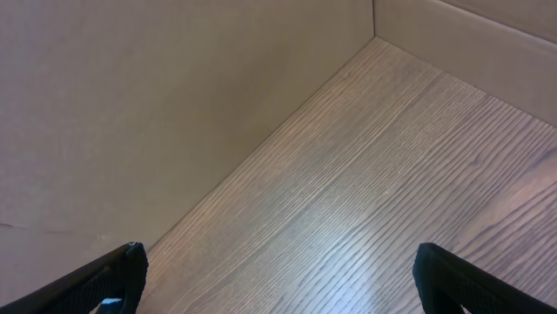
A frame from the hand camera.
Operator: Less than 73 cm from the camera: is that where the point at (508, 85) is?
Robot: yes
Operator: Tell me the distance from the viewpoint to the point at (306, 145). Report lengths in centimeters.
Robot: 56.8 cm
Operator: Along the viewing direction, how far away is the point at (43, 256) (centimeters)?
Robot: 43.6 cm
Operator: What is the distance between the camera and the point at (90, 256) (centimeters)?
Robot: 50.1 cm
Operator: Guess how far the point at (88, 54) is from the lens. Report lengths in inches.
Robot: 11.9 in
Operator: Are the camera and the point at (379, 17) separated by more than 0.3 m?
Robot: yes
